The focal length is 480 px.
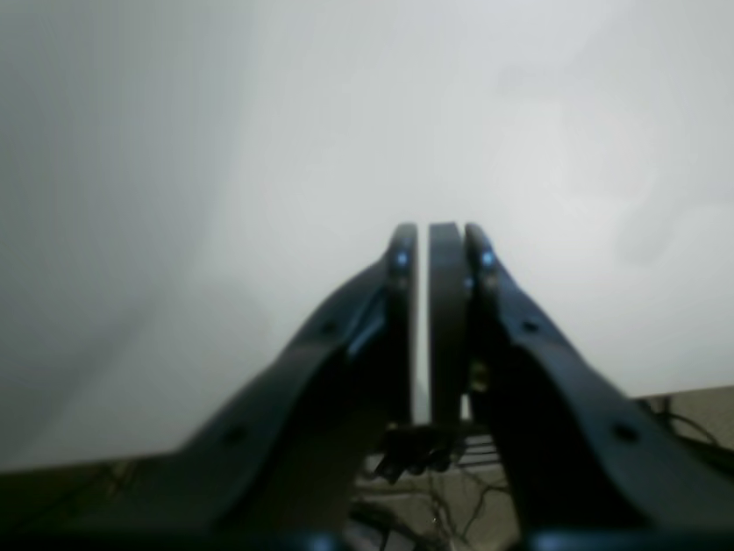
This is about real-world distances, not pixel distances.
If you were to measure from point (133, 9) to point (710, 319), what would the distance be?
0.995 ft

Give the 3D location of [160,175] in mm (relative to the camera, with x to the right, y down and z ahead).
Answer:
(-92, -45, 233)

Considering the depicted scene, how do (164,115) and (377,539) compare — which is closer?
(164,115)

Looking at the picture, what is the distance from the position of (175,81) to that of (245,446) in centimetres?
22.7

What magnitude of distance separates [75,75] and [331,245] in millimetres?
172

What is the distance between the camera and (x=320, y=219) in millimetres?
203

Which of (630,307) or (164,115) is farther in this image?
(164,115)

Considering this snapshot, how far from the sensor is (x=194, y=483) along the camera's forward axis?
5.8 cm

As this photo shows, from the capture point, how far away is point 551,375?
0.067 meters

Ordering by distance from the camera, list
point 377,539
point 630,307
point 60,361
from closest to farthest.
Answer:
point 630,307 → point 60,361 → point 377,539

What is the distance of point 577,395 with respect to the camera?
0.063 metres

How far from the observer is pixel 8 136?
268 mm

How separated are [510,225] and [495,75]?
2.61 inches

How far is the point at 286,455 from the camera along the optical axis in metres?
0.063

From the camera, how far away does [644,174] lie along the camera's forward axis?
16.8cm

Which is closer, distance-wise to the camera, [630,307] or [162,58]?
[630,307]

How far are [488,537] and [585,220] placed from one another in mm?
794

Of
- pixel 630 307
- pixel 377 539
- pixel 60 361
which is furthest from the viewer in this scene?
pixel 377 539

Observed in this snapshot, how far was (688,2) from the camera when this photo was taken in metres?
0.176

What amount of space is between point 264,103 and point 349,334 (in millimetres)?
173

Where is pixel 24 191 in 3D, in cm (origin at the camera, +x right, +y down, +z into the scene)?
(-16.4, -4.1, 25.6)

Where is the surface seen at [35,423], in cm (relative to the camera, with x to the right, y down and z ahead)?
(-13.9, 6.3, 22.3)

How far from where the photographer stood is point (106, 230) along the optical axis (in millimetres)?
235
